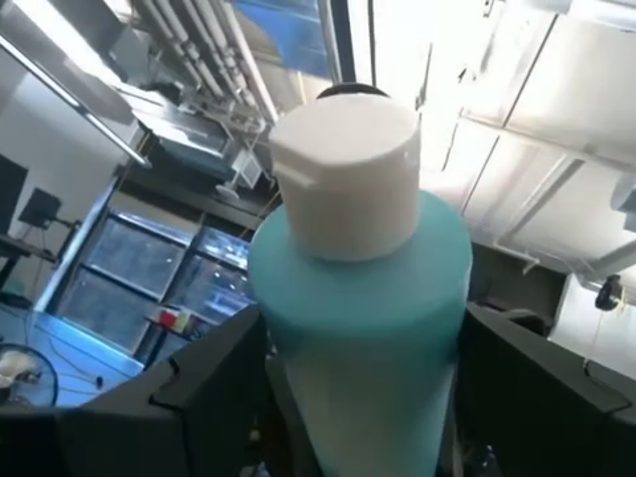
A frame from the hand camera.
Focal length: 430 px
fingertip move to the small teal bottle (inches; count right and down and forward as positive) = -0.2, -1.0, -0.8
